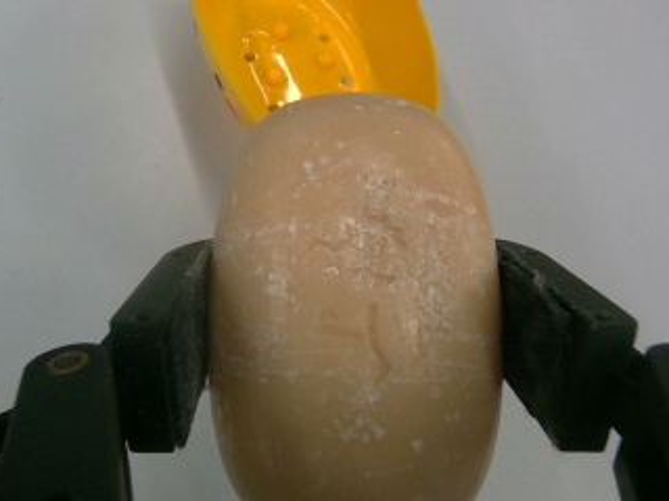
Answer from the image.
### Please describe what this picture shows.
A robotic gripper with dark fingers holds a beige, soap-like bar, with part of a yellow dish visible beyond it.

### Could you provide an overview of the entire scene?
A smooth, beige, rounded object with whitish marks on its surface is held between two dark gripper fingers. Behind it, a glossy yellow container with small raised bumps and holes is partly visible. The background is a plain, light grey surface.

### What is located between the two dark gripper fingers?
A beige, rounded bar.

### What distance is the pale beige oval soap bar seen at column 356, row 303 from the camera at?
Around 7.3 centimetres.

